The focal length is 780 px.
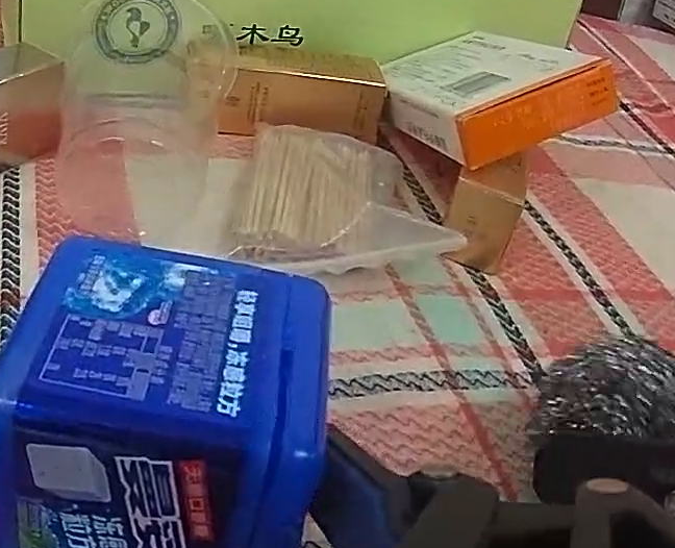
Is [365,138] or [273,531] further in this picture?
[365,138]

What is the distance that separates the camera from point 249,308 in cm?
13.3

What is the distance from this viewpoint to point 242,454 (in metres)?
0.110

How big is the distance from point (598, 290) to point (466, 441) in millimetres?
107

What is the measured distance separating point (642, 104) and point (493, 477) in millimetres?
351

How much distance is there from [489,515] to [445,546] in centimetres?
1.2

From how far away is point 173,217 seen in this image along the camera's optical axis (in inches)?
9.80

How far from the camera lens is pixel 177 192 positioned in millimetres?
260

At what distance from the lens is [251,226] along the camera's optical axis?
0.826 ft

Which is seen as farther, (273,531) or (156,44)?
(156,44)

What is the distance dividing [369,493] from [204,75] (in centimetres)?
20.9

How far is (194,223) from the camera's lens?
0.249 meters

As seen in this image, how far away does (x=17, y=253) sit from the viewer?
0.216 m

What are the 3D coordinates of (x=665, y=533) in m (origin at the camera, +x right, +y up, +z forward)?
(0.044, -0.033, 0.091)

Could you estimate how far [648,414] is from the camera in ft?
0.593

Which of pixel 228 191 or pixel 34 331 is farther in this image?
pixel 228 191

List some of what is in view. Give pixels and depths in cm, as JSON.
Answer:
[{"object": "blue box", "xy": [155, 430], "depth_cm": 10.8}]

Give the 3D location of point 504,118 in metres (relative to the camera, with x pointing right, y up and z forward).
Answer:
(0.057, 0.050, 0.249)
